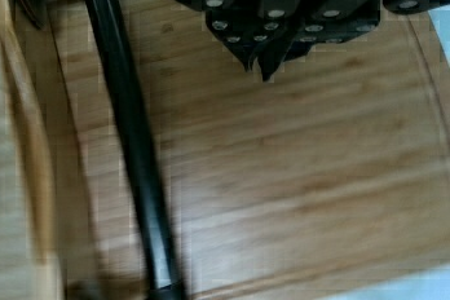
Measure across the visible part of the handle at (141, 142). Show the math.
True span ≈ 2.0 cm
Edge pixels: (121, 147), (153, 140)
Span in the image = √((153 - 121)² + (147 - 140)²) = 33 px
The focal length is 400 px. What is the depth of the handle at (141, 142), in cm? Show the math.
Distance = focal length · true span / span in the image = 400 · 2.0 / 33 = 24.2 cm
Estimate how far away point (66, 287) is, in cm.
21.7
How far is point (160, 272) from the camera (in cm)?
23.2
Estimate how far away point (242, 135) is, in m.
0.318
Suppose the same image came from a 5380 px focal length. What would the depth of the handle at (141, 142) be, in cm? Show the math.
Distance = focal length · true span / span in the image = 5380 · 2.0 / 33 = 326.1 cm
